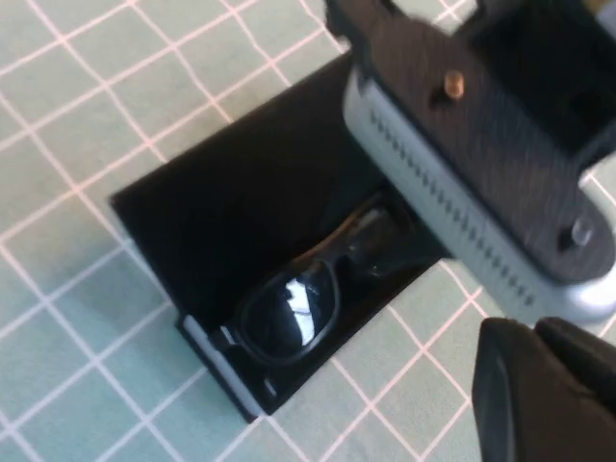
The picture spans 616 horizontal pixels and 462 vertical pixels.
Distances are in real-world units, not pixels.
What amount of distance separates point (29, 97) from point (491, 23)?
0.26 m

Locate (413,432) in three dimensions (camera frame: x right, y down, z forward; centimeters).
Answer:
(6.1, 10.7, 33.2)

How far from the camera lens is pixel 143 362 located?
0.30 meters

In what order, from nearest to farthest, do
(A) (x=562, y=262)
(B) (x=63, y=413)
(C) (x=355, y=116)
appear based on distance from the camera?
(A) (x=562, y=262) → (C) (x=355, y=116) → (B) (x=63, y=413)

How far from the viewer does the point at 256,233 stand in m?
0.29

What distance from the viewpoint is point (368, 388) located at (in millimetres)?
331

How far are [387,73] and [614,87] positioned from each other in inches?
2.78

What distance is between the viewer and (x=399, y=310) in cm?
34.9

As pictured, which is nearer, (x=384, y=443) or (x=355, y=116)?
(x=355, y=116)

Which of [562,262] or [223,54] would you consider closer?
[562,262]

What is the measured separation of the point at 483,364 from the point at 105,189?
0.26 metres

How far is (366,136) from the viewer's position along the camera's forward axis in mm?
157

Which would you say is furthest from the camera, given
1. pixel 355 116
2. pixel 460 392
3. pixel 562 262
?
pixel 460 392

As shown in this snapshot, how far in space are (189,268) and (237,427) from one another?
9.2cm

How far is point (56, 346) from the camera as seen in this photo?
292 mm

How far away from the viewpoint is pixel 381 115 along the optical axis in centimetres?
14.8

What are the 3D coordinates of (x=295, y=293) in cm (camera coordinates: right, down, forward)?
(-0.5, 2.5, 29.7)

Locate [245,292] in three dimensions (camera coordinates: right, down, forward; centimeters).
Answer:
(-2.9, 2.4, 29.2)

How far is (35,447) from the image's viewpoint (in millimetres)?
278

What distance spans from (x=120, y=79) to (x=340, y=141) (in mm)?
134

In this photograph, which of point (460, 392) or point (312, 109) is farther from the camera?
point (460, 392)

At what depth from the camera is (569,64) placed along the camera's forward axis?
169 mm
